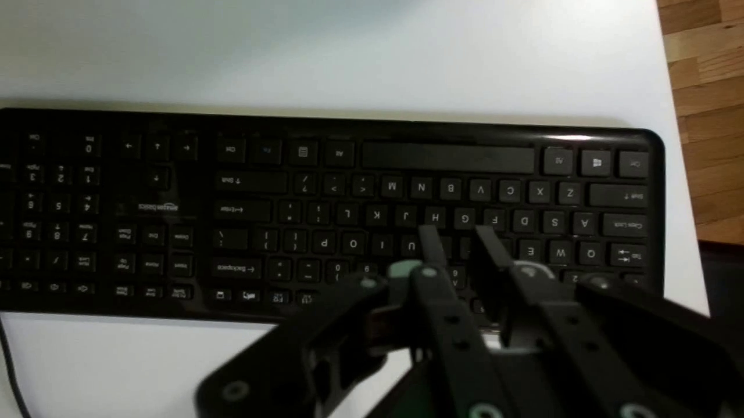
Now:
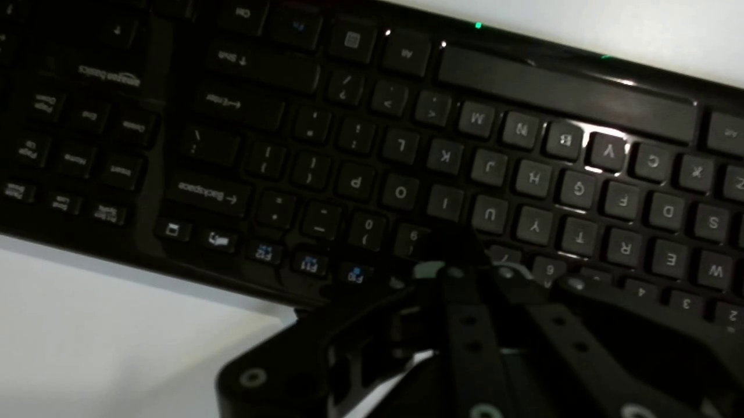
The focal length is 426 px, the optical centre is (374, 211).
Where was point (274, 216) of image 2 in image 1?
[279, 274]
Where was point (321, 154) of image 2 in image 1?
[299, 229]
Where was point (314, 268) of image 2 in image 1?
[310, 301]
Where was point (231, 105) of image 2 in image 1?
[237, 210]
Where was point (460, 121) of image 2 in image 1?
[382, 190]
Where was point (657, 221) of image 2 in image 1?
[518, 229]
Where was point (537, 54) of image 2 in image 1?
[424, 134]
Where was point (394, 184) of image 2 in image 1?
[349, 239]
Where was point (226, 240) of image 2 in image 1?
[254, 295]
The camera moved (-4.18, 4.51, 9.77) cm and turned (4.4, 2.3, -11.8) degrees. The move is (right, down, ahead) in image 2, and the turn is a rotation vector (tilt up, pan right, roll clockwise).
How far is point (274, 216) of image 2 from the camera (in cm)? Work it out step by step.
Match in image 1: (279, 274)
Lens distortion: small
Without the rotation = (279, 274) rotated by (-4.4, -2.3, 11.8) degrees = (245, 285)
Disparity in y = 285 - 216 = 69 px
Pixels from centre = 285 - 211 = 74 px
Depth = (focal length * move down - pixels from centre * move ahead) / disparity = (426 * 4.51 - 74 * 9.77) / 69 = (1921.26 - 722.98) / 69 = 1198.28 / 69 = 17.4 cm
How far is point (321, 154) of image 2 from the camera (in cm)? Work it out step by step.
Match in image 1: (299, 229)
Lens distortion: small
Without the rotation = (299, 229) rotated by (-4.4, -2.3, 11.8) degrees = (275, 244)
Disparity in y = 244 - 154 = 90 px
Pixels from centre = 244 - 211 = 33 px
Depth = (focal length * move down - pixels from centre * move ahead) / disparity = (426 * 4.51 - 33 * 9.77) / 90 = (1921.26 - 322.41) / 90 = 1598.85 / 90 = 17.8 cm
